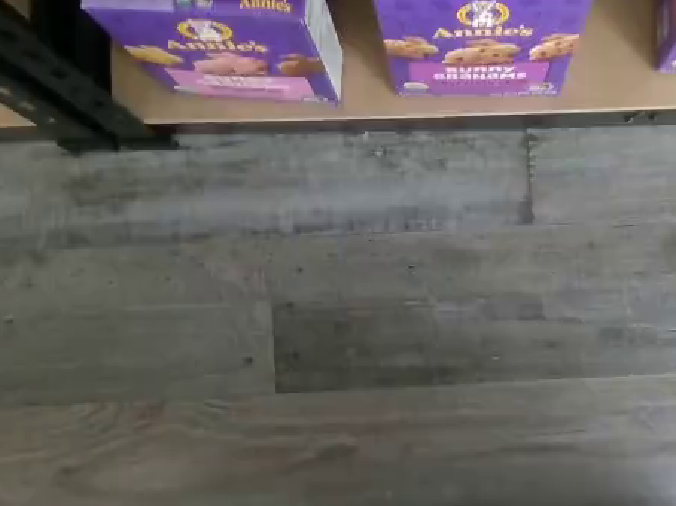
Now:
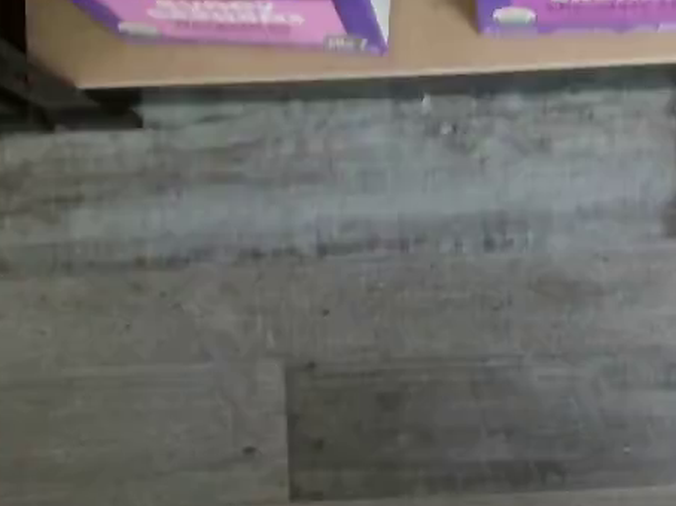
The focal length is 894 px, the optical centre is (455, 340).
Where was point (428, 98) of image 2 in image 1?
[366, 133]
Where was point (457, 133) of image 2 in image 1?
[386, 155]
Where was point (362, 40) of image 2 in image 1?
[324, 99]
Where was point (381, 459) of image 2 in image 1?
[336, 365]
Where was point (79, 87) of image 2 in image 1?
[145, 122]
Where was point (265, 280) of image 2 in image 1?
[260, 249]
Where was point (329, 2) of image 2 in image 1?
[304, 79]
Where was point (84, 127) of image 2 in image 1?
[140, 147]
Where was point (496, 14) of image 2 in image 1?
[405, 85]
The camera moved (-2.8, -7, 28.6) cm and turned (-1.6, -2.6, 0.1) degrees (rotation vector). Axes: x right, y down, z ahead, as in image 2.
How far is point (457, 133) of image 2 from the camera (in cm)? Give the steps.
Same point in image 1: (386, 155)
Lens distortion: small
Without the rotation = (386, 155) rotated by (1.6, 2.6, -0.1) degrees = (426, 129)
Shift in x = 426 - 457 = -31 px
Pixels from centre = 426 - 455 = -29 px
Depth = (focal length × move right - pixels from centre × move ahead) / shift = (894 × (-2.8) - (-29) × 28.6) / (-31) = (-2503.2 - (-829.4)) / (-31) = -1673.8 / (-31) = 54.0 cm
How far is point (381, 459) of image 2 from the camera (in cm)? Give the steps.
Same point in image 1: (336, 365)
Lens distortion: small
Without the rotation = (336, 365) rotated by (1.6, 2.6, -0.1) degrees = (377, 340)
Shift in y = 340 - 459 = -119 px
Pixels from centre = 340 - 340 = 0 px
Depth = (focal length × move down - pixels from centre × move ahead) / shift = (894 × (-7) - 0 × 28.6) / (-119) = (-6258 - 0) / (-119) = -6258 / (-119) = 52.6 cm
